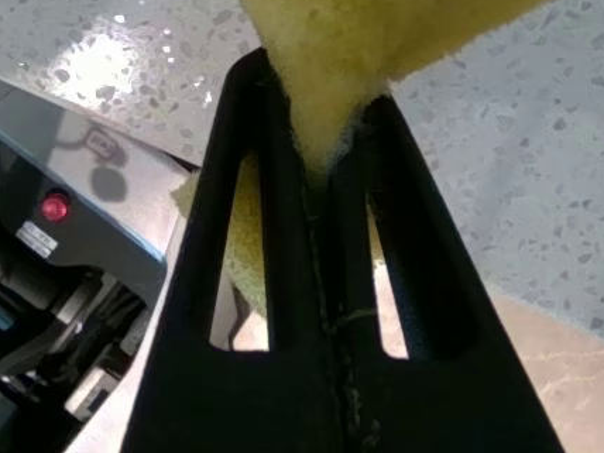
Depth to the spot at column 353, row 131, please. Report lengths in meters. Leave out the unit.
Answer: 0.104
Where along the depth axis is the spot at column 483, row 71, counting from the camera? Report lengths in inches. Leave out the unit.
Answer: 10.3
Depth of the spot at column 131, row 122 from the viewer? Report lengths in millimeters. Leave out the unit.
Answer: 273
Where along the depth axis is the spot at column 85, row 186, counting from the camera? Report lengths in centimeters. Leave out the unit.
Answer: 94.1
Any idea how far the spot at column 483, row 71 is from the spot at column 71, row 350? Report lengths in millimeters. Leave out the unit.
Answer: 917
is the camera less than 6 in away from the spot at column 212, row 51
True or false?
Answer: false
